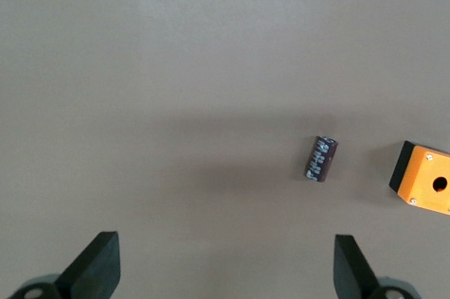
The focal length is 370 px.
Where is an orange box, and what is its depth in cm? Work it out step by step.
Location: (429, 179)
Edge pixels: (420, 206), (440, 150)
Span in pixels = sqrt((440 - 420)^2 + (206 - 150)^2) = 59 px
Physical span: about 8.2 cm
Depth = focal length * physical span / span in pixels = 370 * 8.2 / 59 = 51.4 cm
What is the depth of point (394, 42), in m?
0.519
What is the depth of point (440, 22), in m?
0.517
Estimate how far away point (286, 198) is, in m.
0.554
